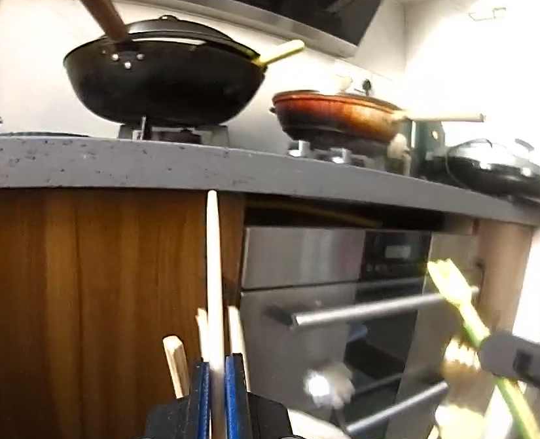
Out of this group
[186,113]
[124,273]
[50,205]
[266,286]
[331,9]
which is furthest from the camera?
[331,9]

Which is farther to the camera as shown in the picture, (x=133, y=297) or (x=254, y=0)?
(x=254, y=0)

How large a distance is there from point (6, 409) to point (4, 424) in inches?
0.80

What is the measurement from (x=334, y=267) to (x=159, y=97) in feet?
1.168

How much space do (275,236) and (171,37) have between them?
0.320 meters

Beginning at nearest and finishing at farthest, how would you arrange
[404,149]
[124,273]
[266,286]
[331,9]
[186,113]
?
[124,273] < [266,286] < [186,113] < [331,9] < [404,149]

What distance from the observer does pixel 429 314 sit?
72.9 centimetres

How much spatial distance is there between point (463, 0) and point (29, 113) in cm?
142.4

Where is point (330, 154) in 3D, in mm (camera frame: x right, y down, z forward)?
(113, -121, 741)

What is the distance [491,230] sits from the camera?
0.850 metres

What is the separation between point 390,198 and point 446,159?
1.701 ft

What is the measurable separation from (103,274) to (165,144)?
140 mm

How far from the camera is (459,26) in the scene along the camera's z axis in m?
1.221

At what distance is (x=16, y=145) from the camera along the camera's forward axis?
281mm

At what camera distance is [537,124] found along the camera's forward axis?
101.3 cm

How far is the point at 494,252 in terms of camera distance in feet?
2.896

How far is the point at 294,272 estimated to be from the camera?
1.672ft

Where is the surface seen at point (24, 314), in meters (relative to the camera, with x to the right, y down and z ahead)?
(-0.232, 0.086, 0.324)

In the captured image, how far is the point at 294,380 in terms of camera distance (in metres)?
0.542

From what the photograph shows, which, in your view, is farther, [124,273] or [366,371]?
[366,371]

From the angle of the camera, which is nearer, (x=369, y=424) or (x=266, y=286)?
(x=266, y=286)

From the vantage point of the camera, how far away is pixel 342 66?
1266 mm

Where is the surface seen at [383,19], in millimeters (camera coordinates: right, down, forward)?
(447, -766, 1363)
